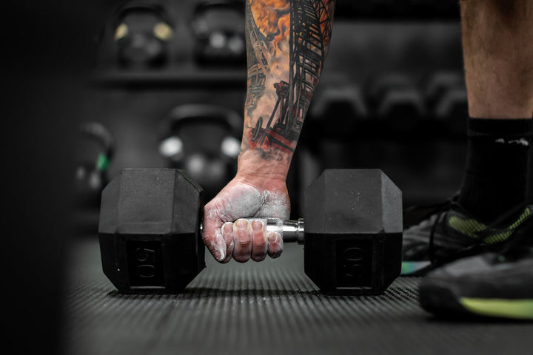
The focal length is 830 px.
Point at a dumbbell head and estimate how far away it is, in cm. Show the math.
Pixel: (352, 231)
Endpoints: (352, 293), (354, 169)
Span in pixels = √((354 − 352)² + (293 − 169)²) = 124 px
Actual span ≈ 15.5 cm
Depth = focal length × actual span ÷ span in pixels = 830 × 15.5 ÷ 124 = 103.8 cm
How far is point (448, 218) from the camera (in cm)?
125.6
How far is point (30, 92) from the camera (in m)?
0.612
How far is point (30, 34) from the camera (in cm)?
60.9
